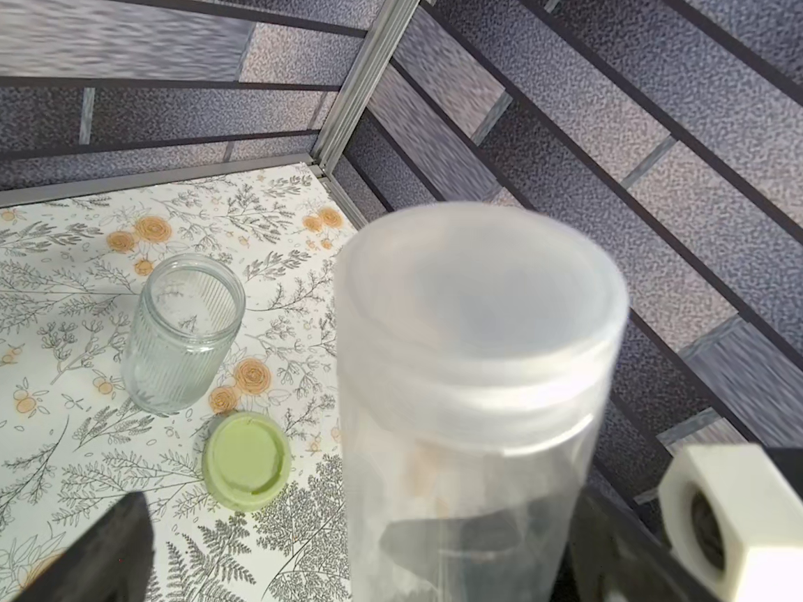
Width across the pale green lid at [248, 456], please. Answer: Roughly 79 millimetres.
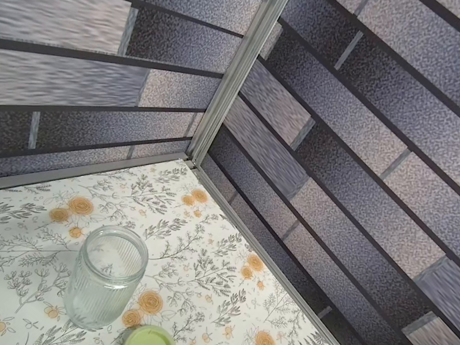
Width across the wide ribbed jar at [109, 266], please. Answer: Roughly 72 millimetres.
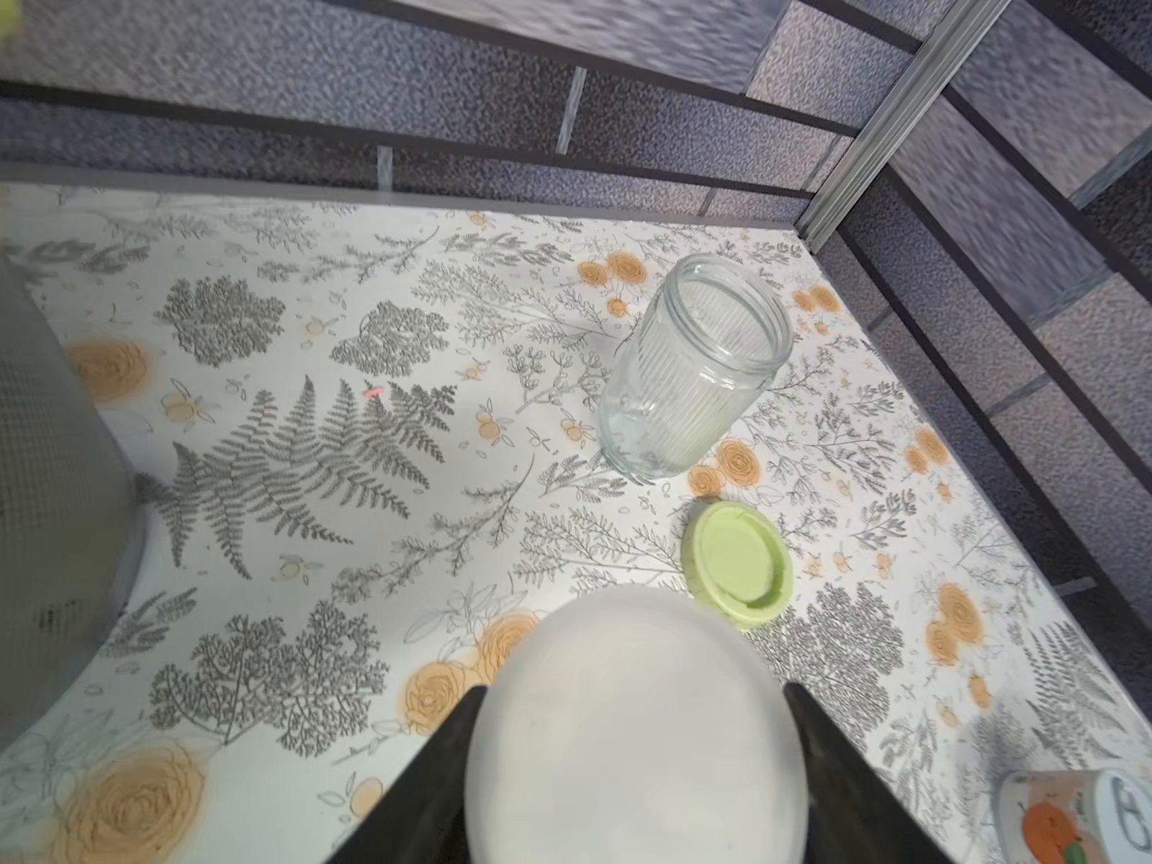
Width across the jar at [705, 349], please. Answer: Roughly 74 millimetres.
